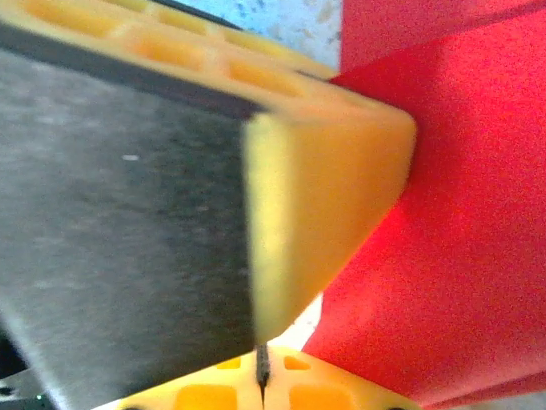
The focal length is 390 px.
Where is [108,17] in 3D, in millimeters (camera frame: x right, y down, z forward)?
(-20, -23, 48)

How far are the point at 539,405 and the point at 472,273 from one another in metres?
0.023

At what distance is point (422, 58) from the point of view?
64 mm

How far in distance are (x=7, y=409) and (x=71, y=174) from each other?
15.73 inches

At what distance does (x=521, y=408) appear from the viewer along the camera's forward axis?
0.215ft

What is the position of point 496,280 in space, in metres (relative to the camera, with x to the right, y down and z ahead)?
(0.036, 0.012, 0.064)

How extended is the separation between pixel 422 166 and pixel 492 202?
0.040ft

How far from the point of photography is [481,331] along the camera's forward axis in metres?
0.067

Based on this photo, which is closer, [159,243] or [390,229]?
[159,243]

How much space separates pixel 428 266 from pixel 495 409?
0.090ft

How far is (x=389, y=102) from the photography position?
6.7 centimetres

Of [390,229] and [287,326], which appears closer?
[287,326]

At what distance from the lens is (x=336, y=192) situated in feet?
0.163

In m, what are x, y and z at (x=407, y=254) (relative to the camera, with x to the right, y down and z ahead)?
(0.025, 0.009, 0.074)

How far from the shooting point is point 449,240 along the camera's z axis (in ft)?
0.224

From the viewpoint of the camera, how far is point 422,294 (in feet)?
0.243

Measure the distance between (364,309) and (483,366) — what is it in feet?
0.080

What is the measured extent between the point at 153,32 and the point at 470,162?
0.050 metres

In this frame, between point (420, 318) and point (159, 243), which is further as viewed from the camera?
point (420, 318)

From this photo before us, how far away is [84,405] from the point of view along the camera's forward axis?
56 mm

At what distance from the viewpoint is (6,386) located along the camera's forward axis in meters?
0.061
